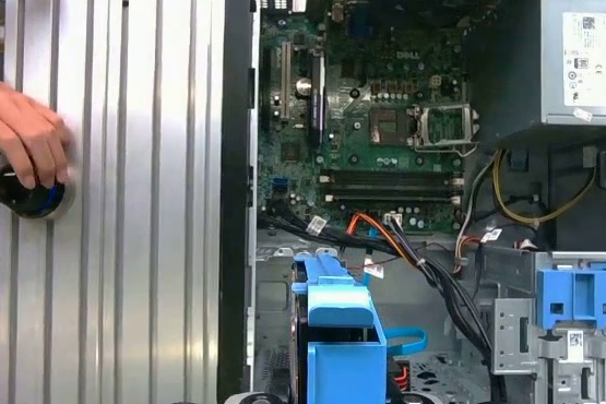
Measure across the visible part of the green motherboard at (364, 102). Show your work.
Physical size ≈ 20.1 cm
Opposite edges: (355, 211), (371, 36)
Size in the image = sqrt((371 - 355)^2 + (211 - 36)^2) = 176 px
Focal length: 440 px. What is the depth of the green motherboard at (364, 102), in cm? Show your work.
Distance from the camera = focal length * physical size / size in the image = 440 * 20.1 / 176 = 50.2 cm
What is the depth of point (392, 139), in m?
0.488
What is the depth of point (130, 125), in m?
0.499
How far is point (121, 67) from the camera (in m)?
0.503
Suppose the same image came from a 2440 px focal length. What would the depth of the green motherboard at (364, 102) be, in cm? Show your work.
Distance from the camera = focal length * physical size / size in the image = 2440 * 20.1 / 176 = 278.7 cm
